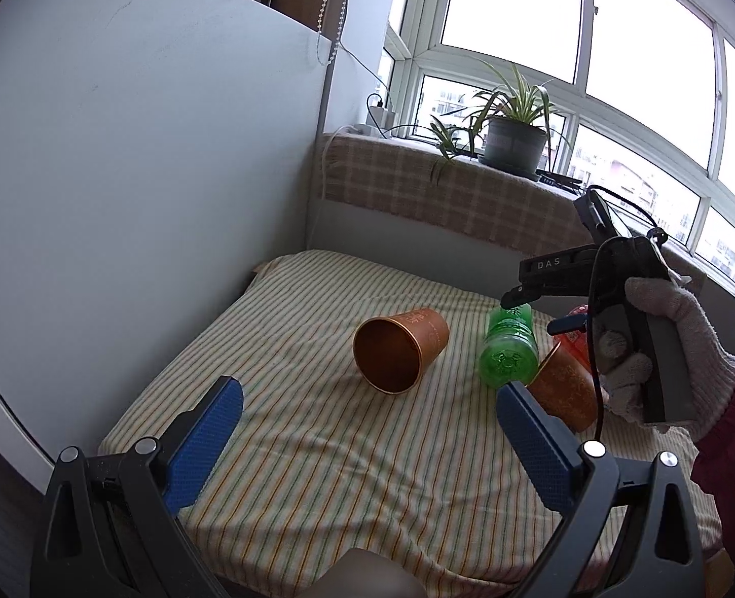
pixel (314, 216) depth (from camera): 616 millimeters.
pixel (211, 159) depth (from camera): 320 millimeters.
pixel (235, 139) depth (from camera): 344 millimeters.
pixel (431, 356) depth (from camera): 273 millimeters.
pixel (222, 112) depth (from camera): 301 millimeters.
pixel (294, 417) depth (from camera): 236 millimeters.
